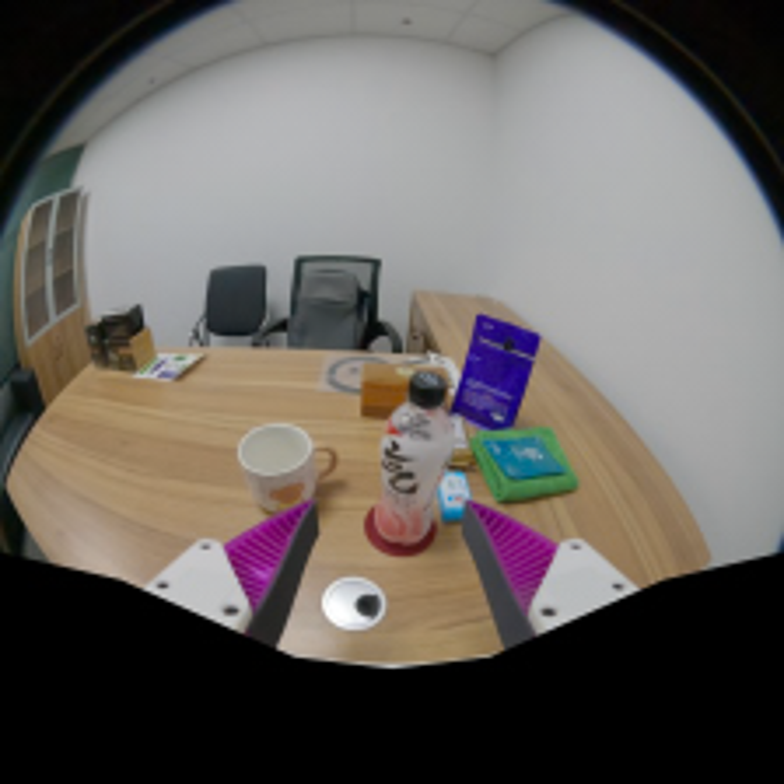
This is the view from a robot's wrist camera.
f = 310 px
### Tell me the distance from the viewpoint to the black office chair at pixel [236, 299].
The camera is 145.4 cm from the black office chair at pixel [236, 299].

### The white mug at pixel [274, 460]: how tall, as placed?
Its top is 9.0 cm up.

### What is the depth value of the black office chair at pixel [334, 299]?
127.0 cm or so.

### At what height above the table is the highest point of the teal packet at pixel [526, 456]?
It reaches 3.5 cm.

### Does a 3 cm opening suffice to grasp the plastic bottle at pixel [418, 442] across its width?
No.

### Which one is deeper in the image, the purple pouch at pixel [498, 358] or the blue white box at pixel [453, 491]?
The more distant is the purple pouch.

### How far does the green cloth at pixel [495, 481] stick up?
It's 2.4 cm tall.

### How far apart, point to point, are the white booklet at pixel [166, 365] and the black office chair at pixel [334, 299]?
About 78.9 cm.

